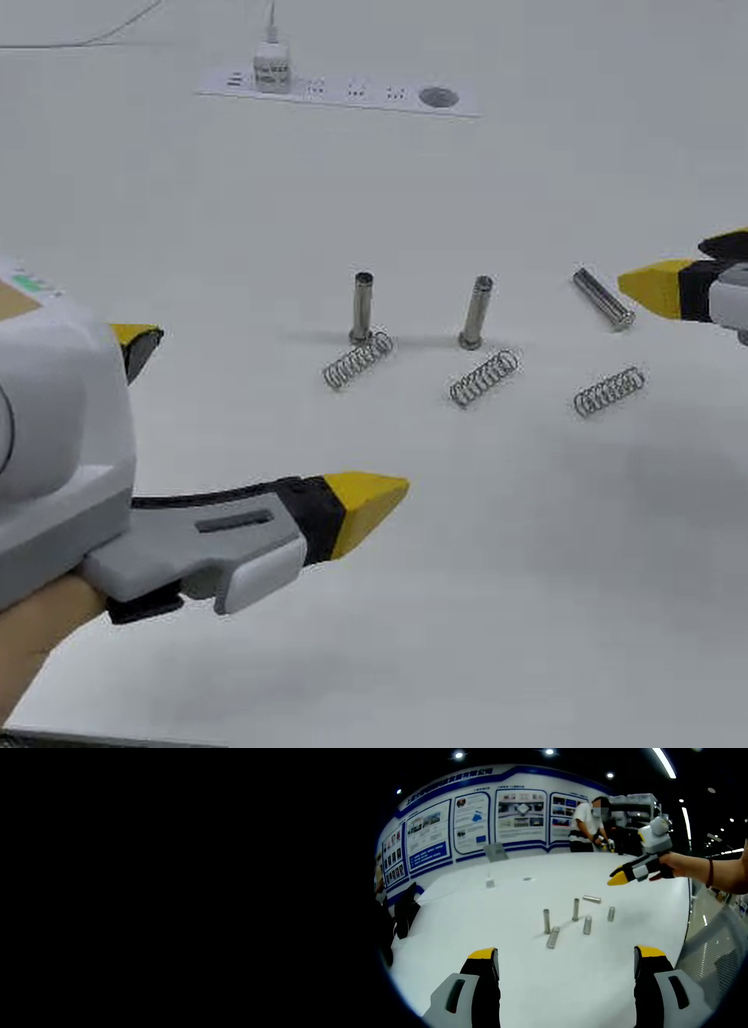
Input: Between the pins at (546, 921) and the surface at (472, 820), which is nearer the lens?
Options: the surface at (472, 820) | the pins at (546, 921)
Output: the pins at (546, 921)
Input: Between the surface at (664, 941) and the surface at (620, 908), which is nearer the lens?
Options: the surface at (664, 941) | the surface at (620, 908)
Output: the surface at (664, 941)
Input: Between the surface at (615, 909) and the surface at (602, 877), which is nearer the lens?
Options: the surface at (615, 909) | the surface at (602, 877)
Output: the surface at (615, 909)
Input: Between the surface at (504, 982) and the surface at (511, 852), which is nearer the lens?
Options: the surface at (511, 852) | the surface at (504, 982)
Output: the surface at (504, 982)
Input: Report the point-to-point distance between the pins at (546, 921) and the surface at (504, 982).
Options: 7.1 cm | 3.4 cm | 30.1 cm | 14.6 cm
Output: 14.6 cm
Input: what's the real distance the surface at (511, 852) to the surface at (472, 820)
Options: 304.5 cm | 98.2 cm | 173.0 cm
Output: 98.2 cm
